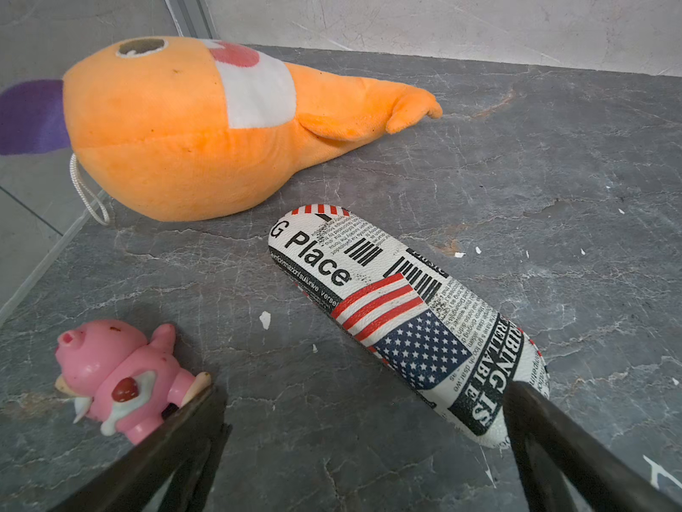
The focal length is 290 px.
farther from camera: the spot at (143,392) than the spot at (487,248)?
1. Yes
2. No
2
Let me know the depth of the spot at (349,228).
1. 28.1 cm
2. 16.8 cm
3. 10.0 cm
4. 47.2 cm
2
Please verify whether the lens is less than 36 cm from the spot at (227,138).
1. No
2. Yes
2
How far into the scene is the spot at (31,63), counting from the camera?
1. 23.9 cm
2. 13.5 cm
1
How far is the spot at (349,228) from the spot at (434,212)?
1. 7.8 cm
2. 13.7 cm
1
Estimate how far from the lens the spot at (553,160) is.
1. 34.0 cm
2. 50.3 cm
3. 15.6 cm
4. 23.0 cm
4
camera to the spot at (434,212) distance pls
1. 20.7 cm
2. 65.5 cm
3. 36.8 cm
1
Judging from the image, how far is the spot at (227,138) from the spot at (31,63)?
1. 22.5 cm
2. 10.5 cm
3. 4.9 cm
1
